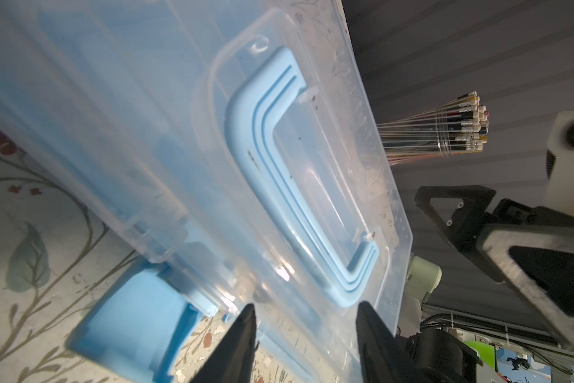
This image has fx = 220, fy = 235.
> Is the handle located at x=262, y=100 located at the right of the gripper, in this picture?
No
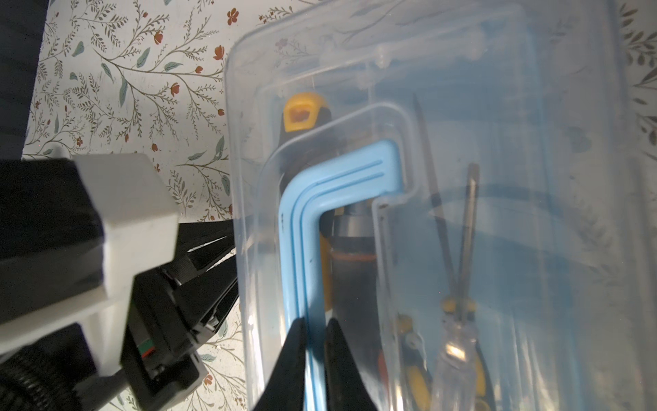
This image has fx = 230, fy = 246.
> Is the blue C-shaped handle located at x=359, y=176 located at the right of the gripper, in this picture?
Yes
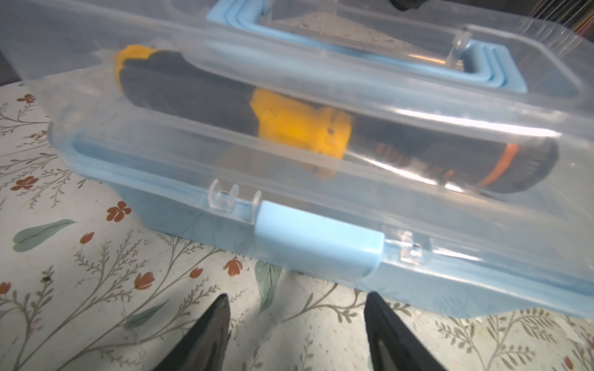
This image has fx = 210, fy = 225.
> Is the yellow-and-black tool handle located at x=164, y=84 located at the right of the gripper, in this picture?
No
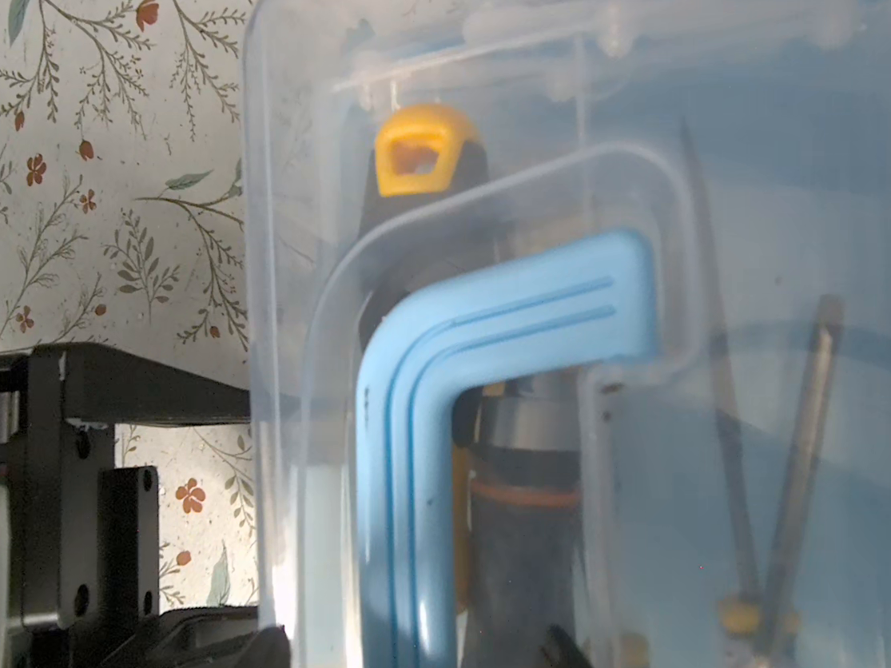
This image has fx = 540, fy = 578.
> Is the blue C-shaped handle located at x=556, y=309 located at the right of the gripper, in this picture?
Yes
